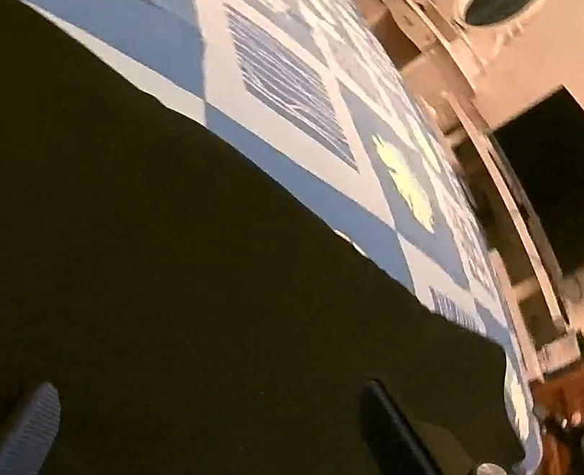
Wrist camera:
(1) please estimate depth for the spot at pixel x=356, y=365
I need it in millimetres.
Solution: 227 millimetres
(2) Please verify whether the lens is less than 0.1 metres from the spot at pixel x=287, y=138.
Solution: no
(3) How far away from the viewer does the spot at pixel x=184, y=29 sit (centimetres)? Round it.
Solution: 30 centimetres
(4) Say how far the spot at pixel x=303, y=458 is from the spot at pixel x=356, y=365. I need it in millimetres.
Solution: 70 millimetres
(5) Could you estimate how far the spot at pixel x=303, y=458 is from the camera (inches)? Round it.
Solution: 7 inches
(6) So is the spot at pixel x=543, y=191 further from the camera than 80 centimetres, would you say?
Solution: yes
